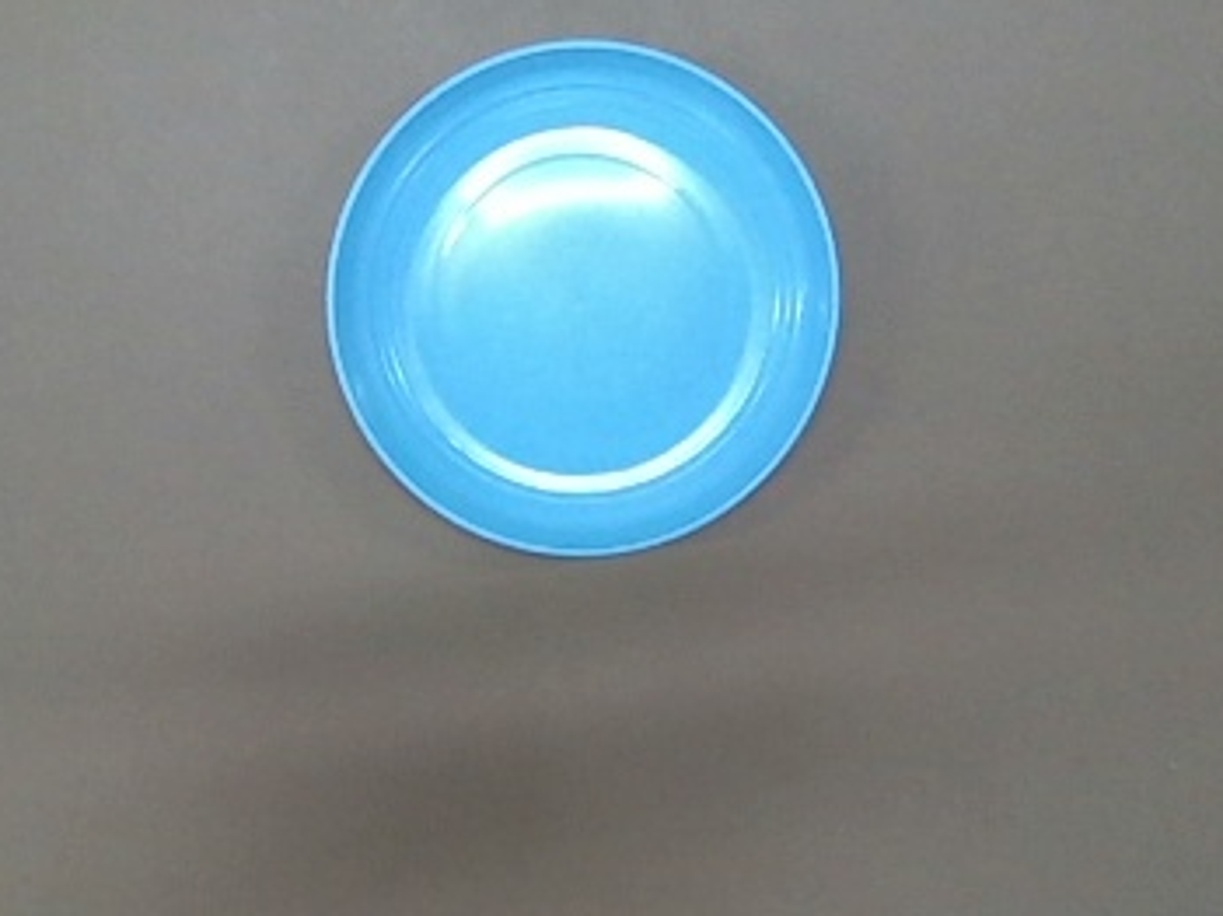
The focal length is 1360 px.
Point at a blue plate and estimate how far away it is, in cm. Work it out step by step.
Position in the image: (585, 256)
Opposite edges: (583, 43), (583, 554)
Size in the image = 554 - 43 = 511 px
Real size ~ 19.8 cm
Depth = focal length * real size / size in the image = 1360 * 19.8 / 511 = 52.7 cm
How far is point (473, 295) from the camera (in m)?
0.542
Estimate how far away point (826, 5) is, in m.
0.529
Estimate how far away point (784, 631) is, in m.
0.564
